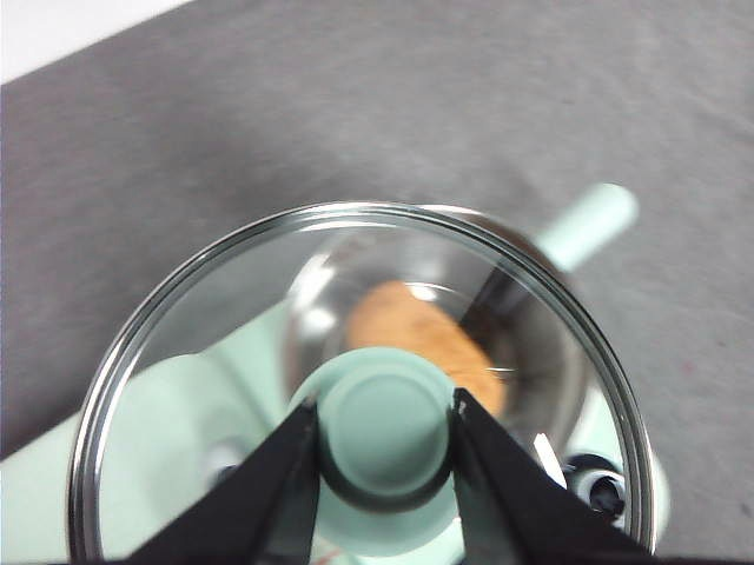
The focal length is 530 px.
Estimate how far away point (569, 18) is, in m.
0.537
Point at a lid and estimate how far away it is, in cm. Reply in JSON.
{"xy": [357, 305], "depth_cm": 25.6}
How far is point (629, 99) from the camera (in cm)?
50.8
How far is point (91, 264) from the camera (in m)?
0.404
